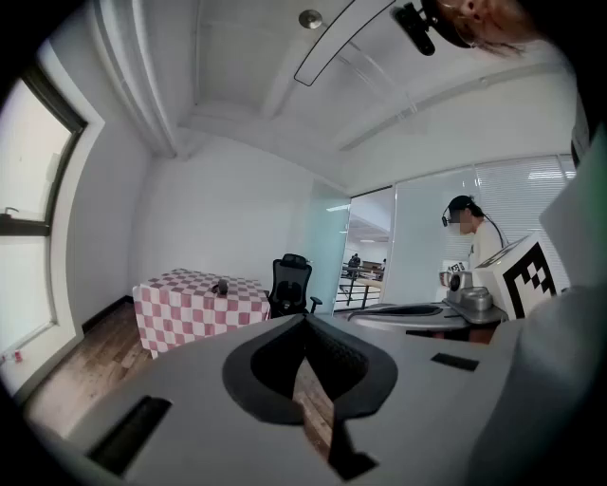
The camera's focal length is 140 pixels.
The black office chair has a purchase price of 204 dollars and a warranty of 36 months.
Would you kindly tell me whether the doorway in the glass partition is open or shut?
It is open.

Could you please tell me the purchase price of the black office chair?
204 dollars

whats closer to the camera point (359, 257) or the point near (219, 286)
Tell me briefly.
The point near (219, 286), I think.

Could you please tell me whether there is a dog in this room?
No, there isn't.

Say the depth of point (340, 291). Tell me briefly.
It's roughly 2.99 metres from the lens.

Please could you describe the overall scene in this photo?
This is a wide-angle view of a white-walled room with a wooden floor, a window on the left and a glass partition on the right. A table with a checked cloth stands near a black office chair, and a person wearing a cap and a head-mounted device is on the right. Grey equipment with a black-rimmed opening fills the foreground.

